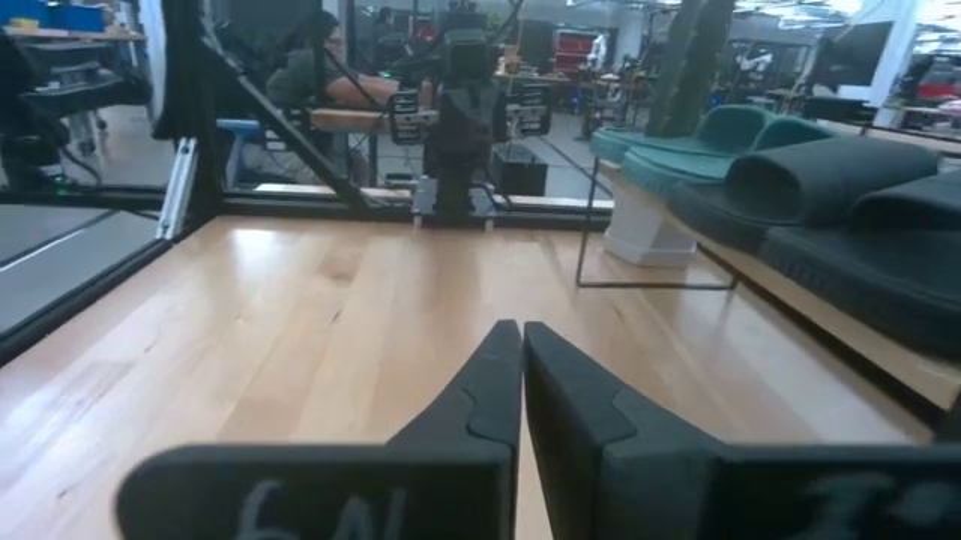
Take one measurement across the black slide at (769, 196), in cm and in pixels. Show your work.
Actual size ≈ 12.6 cm
Endpoints: (688, 224), (921, 147)
Apparent size = √((921 - 688)² + (224 - 147)²) = 245 px
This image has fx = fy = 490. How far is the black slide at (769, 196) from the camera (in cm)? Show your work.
Depth = focal length × actual size / apparent size = 490 × 12.6 / 245 = 25.2 cm
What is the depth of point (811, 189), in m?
0.252
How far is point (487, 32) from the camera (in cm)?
57.1
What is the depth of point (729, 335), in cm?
49.0
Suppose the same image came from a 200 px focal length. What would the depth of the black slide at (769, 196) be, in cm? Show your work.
Depth = focal length × actual size / apparent size = 200 × 12.6 / 245 = 10.3 cm
